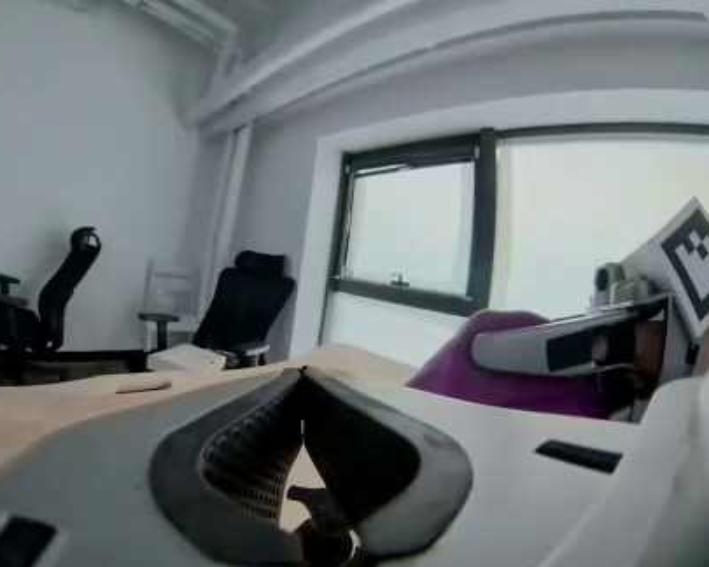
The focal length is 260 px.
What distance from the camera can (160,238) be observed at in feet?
5.27

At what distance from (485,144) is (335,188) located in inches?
35.63

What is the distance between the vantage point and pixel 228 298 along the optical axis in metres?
1.44

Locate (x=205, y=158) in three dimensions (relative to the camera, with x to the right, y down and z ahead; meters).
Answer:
(-1.204, -1.024, 1.784)

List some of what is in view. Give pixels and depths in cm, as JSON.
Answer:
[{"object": "cloth", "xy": [498, 391], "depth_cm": 17.0}]

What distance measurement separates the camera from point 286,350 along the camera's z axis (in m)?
1.54

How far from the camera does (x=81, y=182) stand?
1053mm

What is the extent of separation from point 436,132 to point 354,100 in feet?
1.62

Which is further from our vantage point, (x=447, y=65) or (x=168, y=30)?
(x=168, y=30)

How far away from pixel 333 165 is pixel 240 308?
3.478 feet

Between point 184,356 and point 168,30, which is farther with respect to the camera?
point 168,30

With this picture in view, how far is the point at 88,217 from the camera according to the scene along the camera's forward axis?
114.5 centimetres

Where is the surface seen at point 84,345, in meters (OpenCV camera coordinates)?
(-1.789, 0.523, 1.245)

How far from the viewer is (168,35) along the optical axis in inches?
47.74

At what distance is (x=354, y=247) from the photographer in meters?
1.69

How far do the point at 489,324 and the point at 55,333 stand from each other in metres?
1.83

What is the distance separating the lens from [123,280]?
1428 millimetres

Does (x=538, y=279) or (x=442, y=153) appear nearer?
(x=538, y=279)
